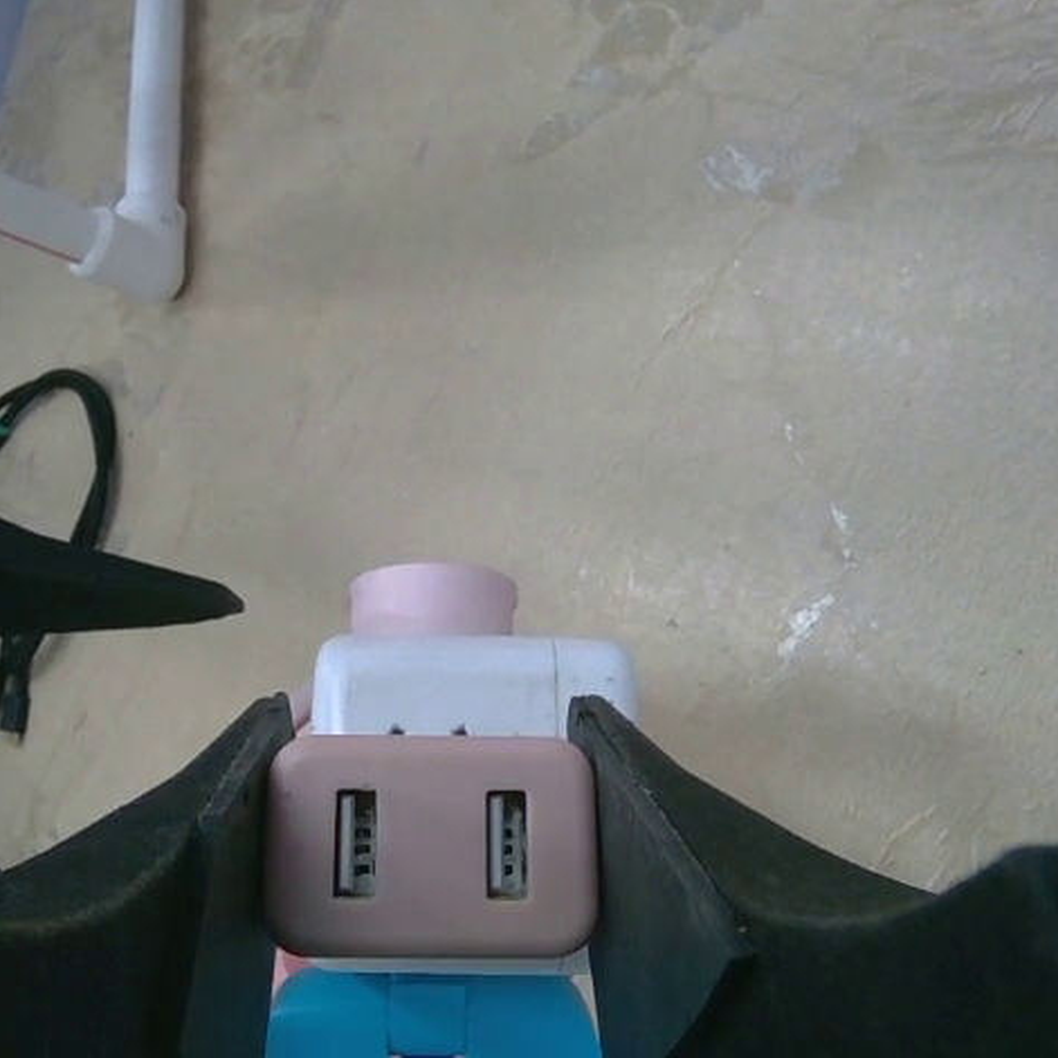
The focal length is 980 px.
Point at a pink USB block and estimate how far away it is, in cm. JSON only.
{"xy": [432, 827], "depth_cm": 11.3}
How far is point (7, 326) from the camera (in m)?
0.613
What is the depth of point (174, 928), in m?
0.078
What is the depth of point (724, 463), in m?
0.267
